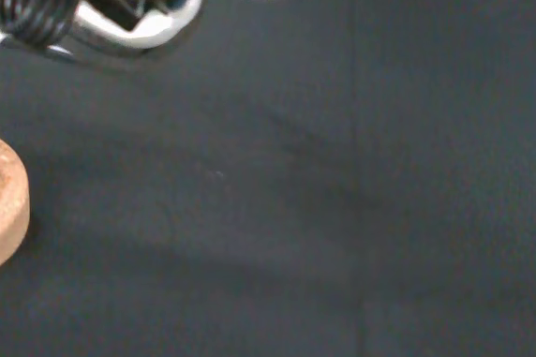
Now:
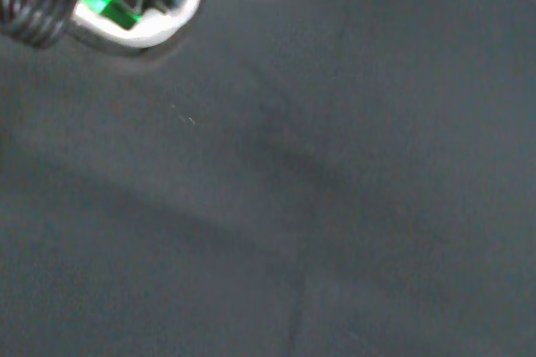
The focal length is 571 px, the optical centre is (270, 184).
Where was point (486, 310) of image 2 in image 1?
out of view
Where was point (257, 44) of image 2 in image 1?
[270, 93]
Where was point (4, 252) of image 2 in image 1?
[63, 327]
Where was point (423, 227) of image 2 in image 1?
[480, 229]
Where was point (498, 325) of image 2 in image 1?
out of view
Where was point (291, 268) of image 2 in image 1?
[347, 294]
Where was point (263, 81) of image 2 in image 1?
[283, 125]
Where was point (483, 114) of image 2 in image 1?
[519, 108]
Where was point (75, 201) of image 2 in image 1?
[122, 269]
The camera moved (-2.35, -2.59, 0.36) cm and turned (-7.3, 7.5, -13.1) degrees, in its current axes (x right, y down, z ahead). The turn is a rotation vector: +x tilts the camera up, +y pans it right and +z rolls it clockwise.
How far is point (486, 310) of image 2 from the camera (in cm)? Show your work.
Same point in image 1: out of view, so can't triangulate
Depth ≈ 43.4 cm
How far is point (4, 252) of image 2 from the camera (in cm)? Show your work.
Same point in image 1: (63, 327)
Lens distortion: small
Without the rotation = (63, 327) rotated by (7.3, -7.5, 13.1) degrees = (-41, 198)
Disparity in y = 198 - 252 = -54 px
Pixels from centre = 198 - 184 = 14 px
Depth = (focal length × move down - pixels from centre × move ahead) / disparity = (571 × (-2.59) - 14 × 0.36) / (-54) = (-1478.89 - 5.04) / (-54) = -1483.93 / (-54) = 27.5 cm
